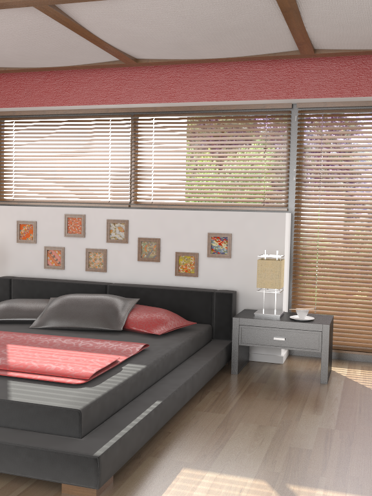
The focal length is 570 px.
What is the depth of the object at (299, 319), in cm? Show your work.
Opposite edges: (289, 317), (314, 318)
Real size ~ 18.3 cm
Apparent size = sqrt((314 - 289)**2 + (318 - 317)**2) = 25 px
Depth = focal length * real size / apparent size = 570 * 18.3 / 25 = 417.2 cm
